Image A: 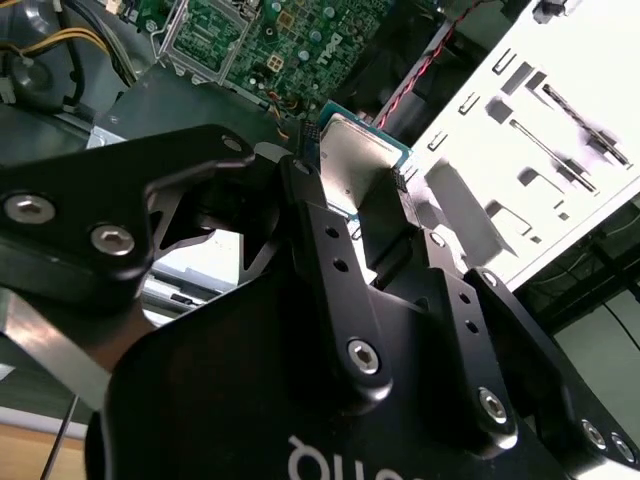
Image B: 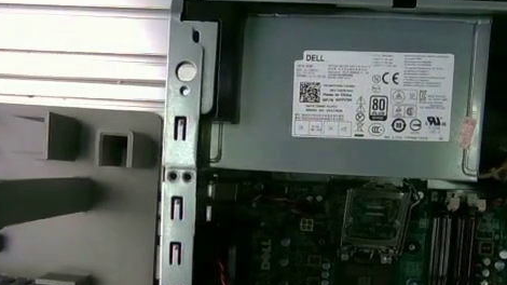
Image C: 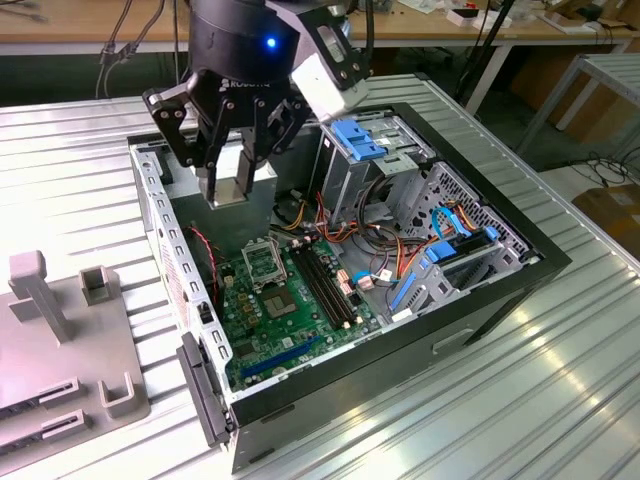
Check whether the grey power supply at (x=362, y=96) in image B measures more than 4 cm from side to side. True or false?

true

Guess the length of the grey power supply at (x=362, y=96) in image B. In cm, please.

around 11.8 cm

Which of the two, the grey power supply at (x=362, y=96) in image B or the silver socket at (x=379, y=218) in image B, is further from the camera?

the silver socket

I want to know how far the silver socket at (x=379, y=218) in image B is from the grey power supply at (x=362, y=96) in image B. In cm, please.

around 16.5 cm

